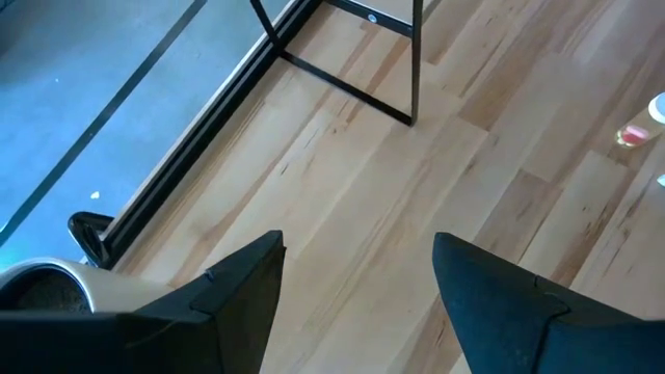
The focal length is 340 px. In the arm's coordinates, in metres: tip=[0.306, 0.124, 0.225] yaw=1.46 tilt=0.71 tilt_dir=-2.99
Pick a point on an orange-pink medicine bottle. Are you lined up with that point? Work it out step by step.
Orange-pink medicine bottle: at (645, 126)
Spot straight below the gripper: (399, 286)
Gap right in the image ≈ 0.219 m
Gap up in the image ≈ 0.125 m
Image right, in the arm's axes = (cos(yaw), sin(yaw)) = (cos(1.46), sin(1.46)) = (0.111, 0.994)
Image up, in the arm's axes = (-sin(yaw), cos(yaw)) = (-0.994, 0.111)
Move = gap right × image right + gap up × image up = 0.219 × (0.111, 0.994) + 0.125 × (-0.994, 0.111) = (-0.100, 0.232) m
Target = tip + move = (0.306, 0.124) + (-0.100, 0.232) = (0.206, 0.356) m
Distance to move = √((-0.100)² + 0.232²) = 0.253 m
Lined up (within 0.02 m)? 0.253 ≥ 0.02, so no
